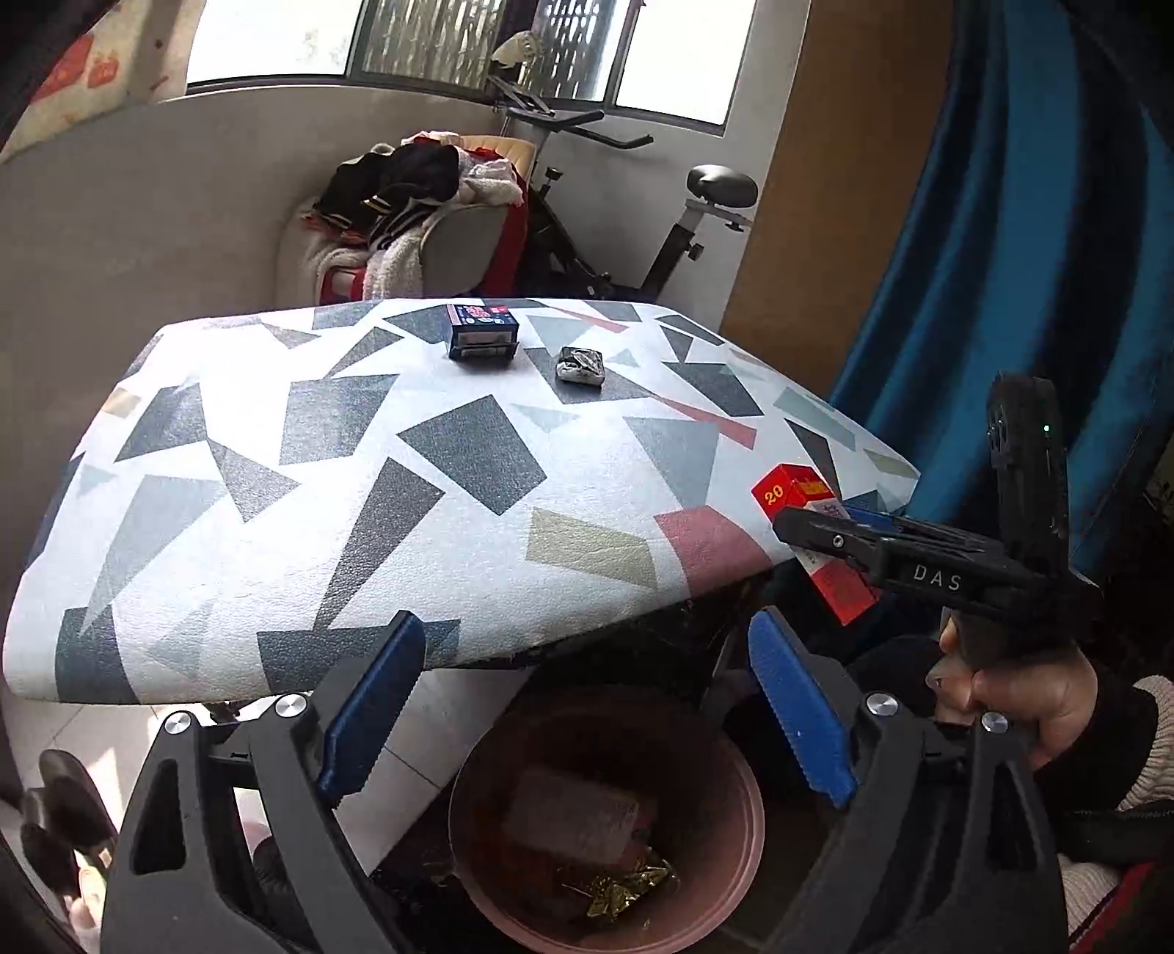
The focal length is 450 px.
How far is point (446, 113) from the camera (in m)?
1.129
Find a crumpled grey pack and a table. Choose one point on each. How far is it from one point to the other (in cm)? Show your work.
Crumpled grey pack: pixel (582, 366), depth ≈ 47.5 cm
Table: pixel (331, 514), depth ≈ 27.2 cm
Difference in the image plane ≈ 22.5 cm
Depth difference = 47.5 − 27.2 = 20.3 cm
Distance = √(difference in the image plane² + depth difference²) = √(22.5² + 20.3²) = 30.3 cm
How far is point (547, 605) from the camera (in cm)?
26.0
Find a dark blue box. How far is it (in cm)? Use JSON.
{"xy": [483, 331], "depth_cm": 47.6}
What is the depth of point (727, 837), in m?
0.310
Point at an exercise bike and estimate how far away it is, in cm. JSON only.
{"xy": [722, 186], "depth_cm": 96.0}
